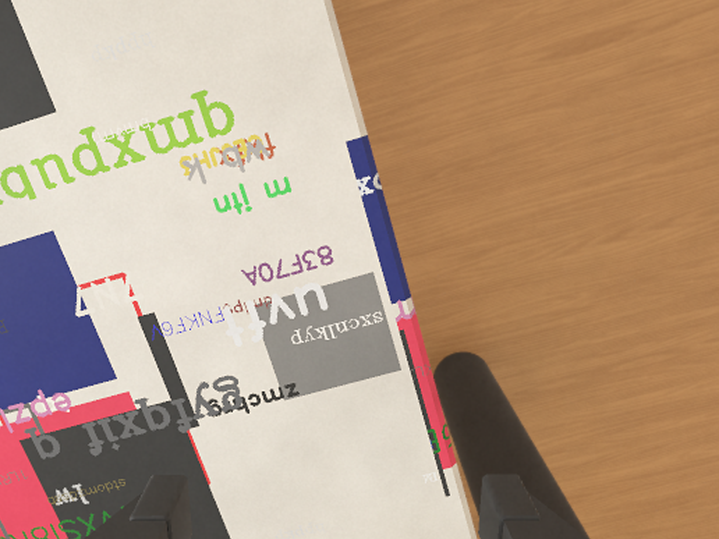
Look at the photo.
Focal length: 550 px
### What is the distance between the camera and the spot at (349, 181)? Answer in a sentence.
It's roughly 16.0 cm from the lens.

### Give the depth of the spot at (88, 499) relative to the camera. Tell me briefly.
18.5 cm or so.

### What's the distance to the spot at (467, 435) from the camera position? Tell me briefly.
67.0 cm or so.

### Distance, the spot at (96, 514) to the spot at (116, 238)? Answer in a sentence.
It's about 9.9 cm.

### Estimate depth: the spot at (31, 190). Answer in a sentence.
The camera is 15.8 cm from the spot at (31, 190).

